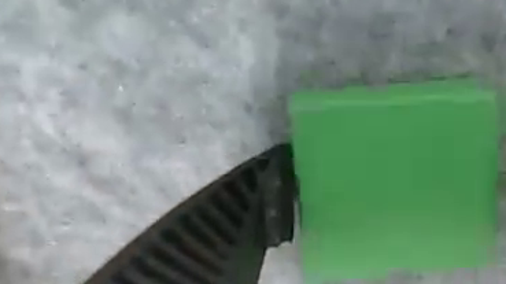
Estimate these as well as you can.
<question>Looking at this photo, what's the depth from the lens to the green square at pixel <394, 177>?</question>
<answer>117 mm</answer>
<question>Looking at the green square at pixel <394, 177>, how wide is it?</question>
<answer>38 mm</answer>
